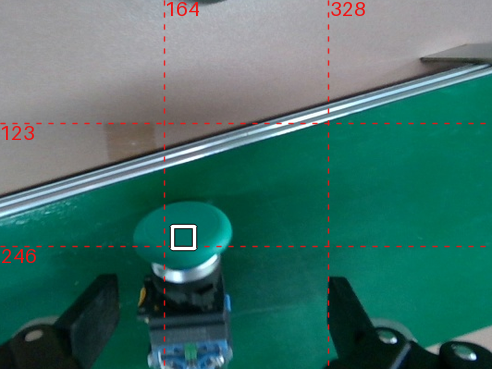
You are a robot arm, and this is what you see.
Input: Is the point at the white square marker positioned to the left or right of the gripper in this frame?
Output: left
